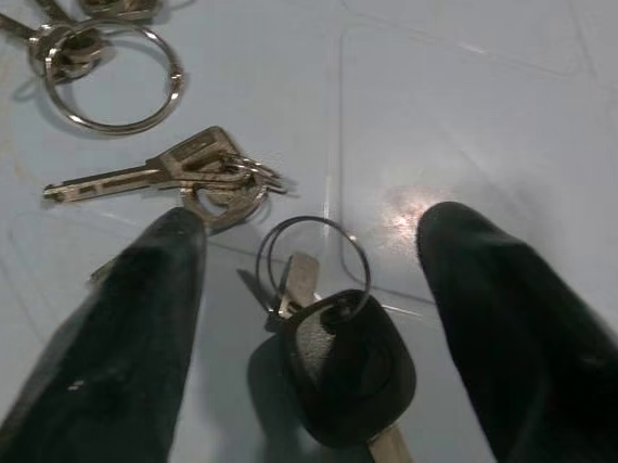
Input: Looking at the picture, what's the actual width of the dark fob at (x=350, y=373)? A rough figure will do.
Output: 3 cm
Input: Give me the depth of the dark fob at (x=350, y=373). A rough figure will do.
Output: 10 cm
